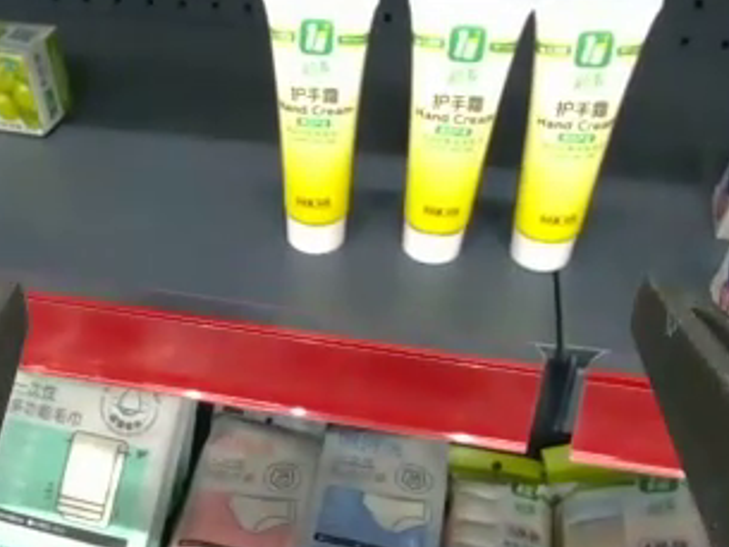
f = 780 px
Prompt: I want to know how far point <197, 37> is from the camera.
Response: Roughly 22.1 inches from the viewpoint.

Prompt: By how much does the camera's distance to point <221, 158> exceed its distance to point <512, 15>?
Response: The gap is 5.1 inches.

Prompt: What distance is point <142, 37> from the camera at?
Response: That's 22.0 inches.

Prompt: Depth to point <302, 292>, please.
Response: Estimated at 14.0 inches.

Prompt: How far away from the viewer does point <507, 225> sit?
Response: About 16.0 inches.

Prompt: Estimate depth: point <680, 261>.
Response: 15.2 inches from the camera.

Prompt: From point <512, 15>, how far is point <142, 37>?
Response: Roughly 13.2 inches in a straight line.

